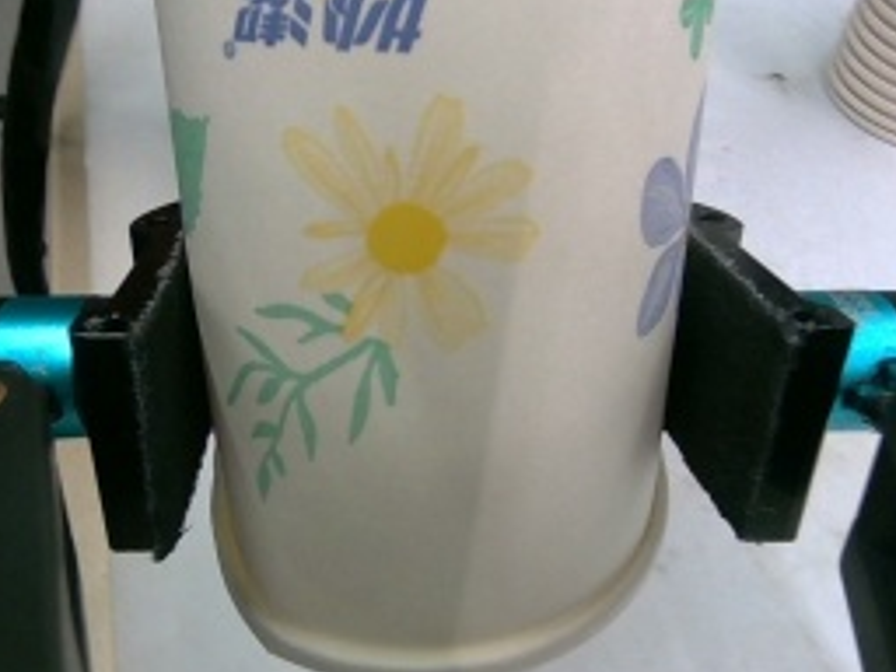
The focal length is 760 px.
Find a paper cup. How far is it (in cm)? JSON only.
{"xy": [435, 29], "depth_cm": 6.6}
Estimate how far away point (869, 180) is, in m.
0.247
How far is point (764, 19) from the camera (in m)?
0.315
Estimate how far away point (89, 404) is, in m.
0.079
